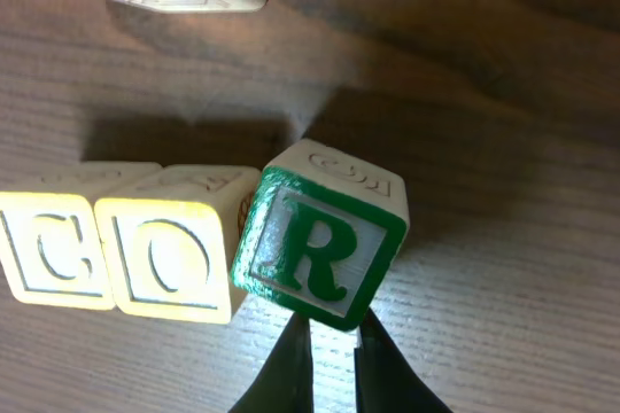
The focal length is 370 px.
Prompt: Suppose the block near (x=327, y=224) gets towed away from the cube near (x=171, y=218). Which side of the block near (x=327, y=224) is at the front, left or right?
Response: right

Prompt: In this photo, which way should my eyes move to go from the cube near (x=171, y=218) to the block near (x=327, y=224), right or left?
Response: right

